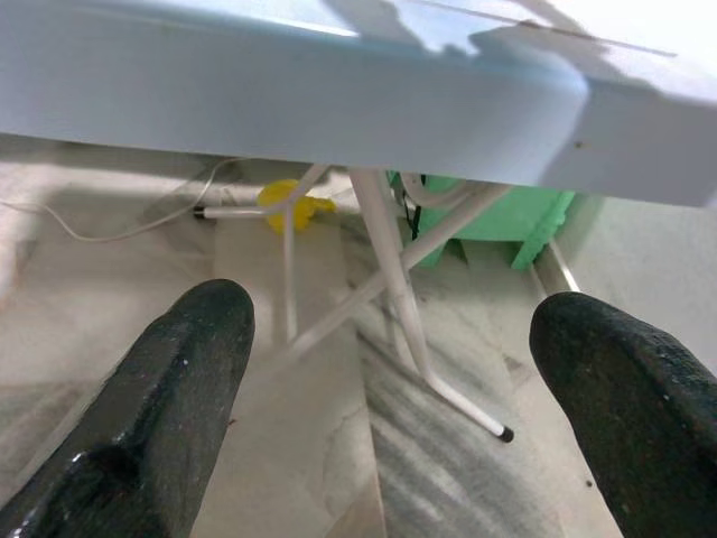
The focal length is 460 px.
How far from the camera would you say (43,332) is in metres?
0.792

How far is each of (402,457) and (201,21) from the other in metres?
0.796

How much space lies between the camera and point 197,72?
120 mm

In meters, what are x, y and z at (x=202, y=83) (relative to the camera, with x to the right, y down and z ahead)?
(-0.044, -0.050, 0.123)

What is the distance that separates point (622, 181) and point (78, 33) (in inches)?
7.08

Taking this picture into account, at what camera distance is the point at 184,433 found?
0.214 ft

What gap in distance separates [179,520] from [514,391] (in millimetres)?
942

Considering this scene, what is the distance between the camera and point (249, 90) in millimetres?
127

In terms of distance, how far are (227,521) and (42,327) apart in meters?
0.472

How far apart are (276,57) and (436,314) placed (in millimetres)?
907

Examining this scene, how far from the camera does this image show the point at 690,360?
6.8 cm

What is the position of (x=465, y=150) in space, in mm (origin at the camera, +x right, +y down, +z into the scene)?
(35, -39, 152)

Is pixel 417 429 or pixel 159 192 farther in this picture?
pixel 159 192

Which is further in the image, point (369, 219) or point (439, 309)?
point (439, 309)

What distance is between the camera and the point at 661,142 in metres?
0.160

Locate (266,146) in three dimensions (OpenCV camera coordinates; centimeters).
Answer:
(-3.0, -3.7, 14.0)

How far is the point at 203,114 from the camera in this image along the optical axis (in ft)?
0.426

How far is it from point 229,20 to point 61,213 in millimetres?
1007

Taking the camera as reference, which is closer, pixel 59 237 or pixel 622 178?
pixel 622 178

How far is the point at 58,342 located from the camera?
788mm

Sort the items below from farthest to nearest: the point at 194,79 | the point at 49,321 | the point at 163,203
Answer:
the point at 163,203
the point at 49,321
the point at 194,79

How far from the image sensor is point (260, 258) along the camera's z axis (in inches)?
38.16

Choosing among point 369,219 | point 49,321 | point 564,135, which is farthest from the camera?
point 49,321
